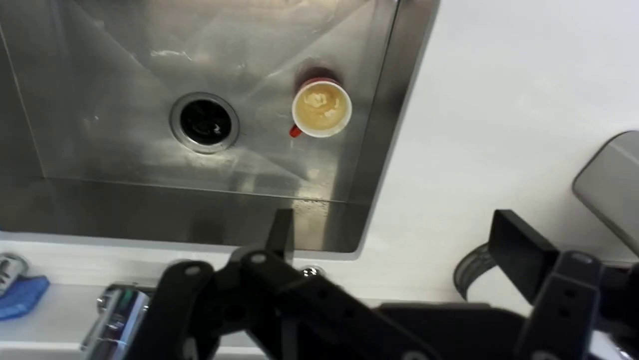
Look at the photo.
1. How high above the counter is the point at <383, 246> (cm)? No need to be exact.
0 cm
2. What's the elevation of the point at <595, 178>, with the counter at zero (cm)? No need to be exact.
3 cm
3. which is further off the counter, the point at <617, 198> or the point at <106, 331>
the point at <106, 331>
